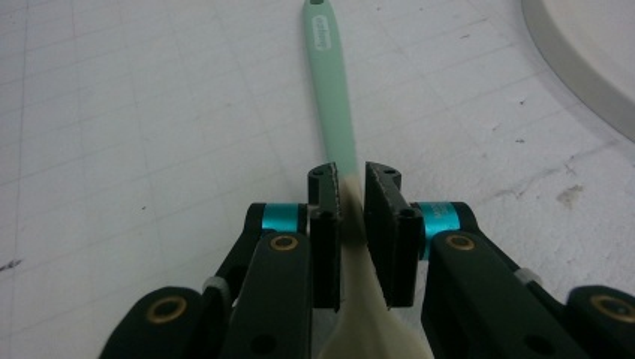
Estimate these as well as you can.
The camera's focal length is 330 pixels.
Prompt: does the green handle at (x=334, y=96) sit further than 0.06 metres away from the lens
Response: Yep.

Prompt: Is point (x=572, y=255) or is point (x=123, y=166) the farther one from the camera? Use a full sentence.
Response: Of the two, point (x=572, y=255) and point (x=123, y=166), the farther is point (x=123, y=166).

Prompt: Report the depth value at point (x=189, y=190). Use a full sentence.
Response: Point (x=189, y=190) has a depth from the camera of 0.119 metres.

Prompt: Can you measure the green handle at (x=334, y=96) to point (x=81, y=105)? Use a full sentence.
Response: From the green handle at (x=334, y=96) to point (x=81, y=105) it is 0.111 metres.

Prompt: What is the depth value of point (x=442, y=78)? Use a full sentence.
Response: The distance from the camera to point (x=442, y=78) is 0.139 metres.

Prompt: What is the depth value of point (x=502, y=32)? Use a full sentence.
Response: The image puts point (x=502, y=32) at a depth of 0.151 metres.

